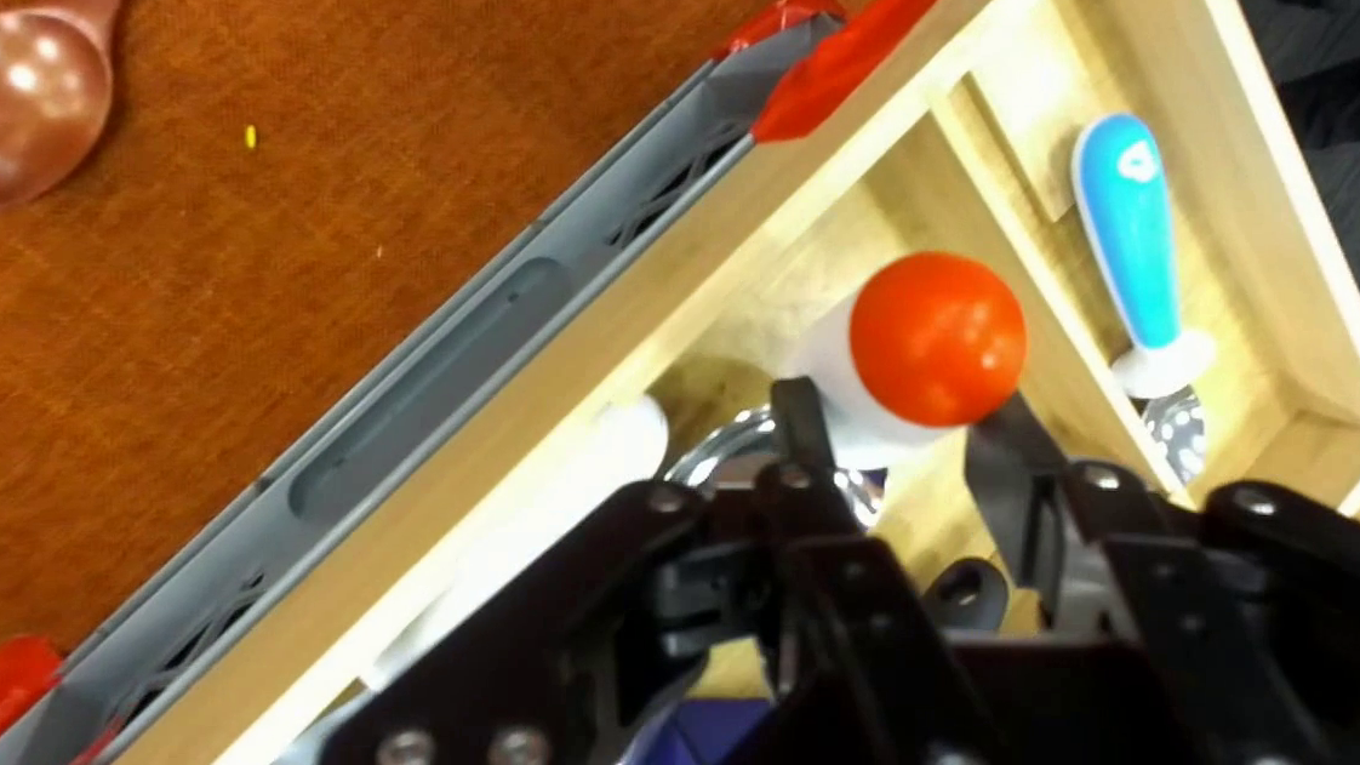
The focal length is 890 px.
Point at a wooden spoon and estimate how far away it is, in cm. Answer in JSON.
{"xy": [38, 47], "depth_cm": 25.3}
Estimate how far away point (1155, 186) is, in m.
0.244
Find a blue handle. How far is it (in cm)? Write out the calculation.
Pixel: (1120, 175)
Edges: (1092, 240), (1171, 225)
Apparent span = √((1171 - 1092)² + (240 - 225)²) = 80 px
Physical span ≈ 2.2 cm
Distance from the camera = focal length · physical span / apparent span = 890 · 2.2 / 80 = 24.5 cm
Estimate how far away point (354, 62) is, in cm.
28.9
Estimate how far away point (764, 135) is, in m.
0.233
